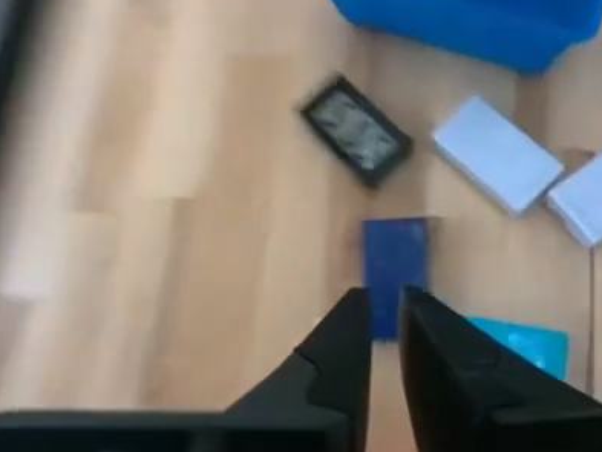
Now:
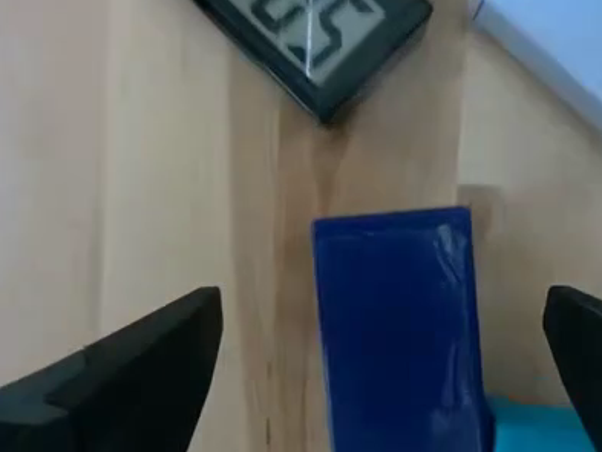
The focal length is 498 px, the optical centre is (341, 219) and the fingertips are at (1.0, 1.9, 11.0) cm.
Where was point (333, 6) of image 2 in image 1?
[374, 140]
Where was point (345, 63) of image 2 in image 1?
[379, 162]
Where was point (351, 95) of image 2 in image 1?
[381, 174]
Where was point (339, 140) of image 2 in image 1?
[374, 193]
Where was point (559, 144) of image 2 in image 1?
[471, 200]
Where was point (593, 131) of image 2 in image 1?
[484, 194]
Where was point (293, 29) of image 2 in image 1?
[358, 148]
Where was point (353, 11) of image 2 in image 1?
[383, 142]
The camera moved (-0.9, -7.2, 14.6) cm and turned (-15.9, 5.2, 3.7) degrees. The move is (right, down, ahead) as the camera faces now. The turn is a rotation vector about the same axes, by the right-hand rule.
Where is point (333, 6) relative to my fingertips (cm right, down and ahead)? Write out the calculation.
Match in image 1: (374, 140)
Lens distortion: small, but the parallax is too slight for a reliable depth
Depth ≈ 10.7 cm
Right of the camera = (x − centre x) × depth ÷ focal length = (333 − 341) × 10.7 ÷ 498 = -0.2 cm
Down from the camera = (y − centre y) × depth ÷ focal length = (6 − 219) × 10.7 ÷ 498 = -4.6 cm
From the fingertips = (right, down, depth) − fingertips = (-0.2, -4.6, 10.7) − (1.0, 1.9, 11.0) = (-1.2, -6.5, -0.3) cm
Is that point where the fingertips would close? no
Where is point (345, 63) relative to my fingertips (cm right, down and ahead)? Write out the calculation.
Match in image 1: (379, 162)
Lens distortion: small
With the camera's turn undone = (379, 162) rotated by (15.9, -5.2, -3.7) degrees = (326, 13)
Shift in y = 13 − 63 = -50 px
Pixels from centre = 13 − 219 = -206 px
Depth = (focal length × move down − pixels from centre × move ahead) ÷ shift = (498 × (-7.2) − (-206) × 14.6) ÷ (-50) = (-3585.6 − (-3007.6)) ÷ (-50) = -578 ÷ (-50) = 11.6 cm
Right of the camera = (x − centre x) × depth ÷ focal length = (345 − 341) × 11.6 ÷ 498 = 0.1 cm
Down from the camera = (y − centre y) × depth ÷ focal length = (63 − 219) × 11.6 ÷ 498 = -3.6 cm
From the fingertips = (right, down, depth) − fingertips = (0.1, -3.6, 11.6) − (1.0, 1.9, 11.0) = (-0.9, -5.5, 0.6) cm
Is that point where the fingertips would close? no
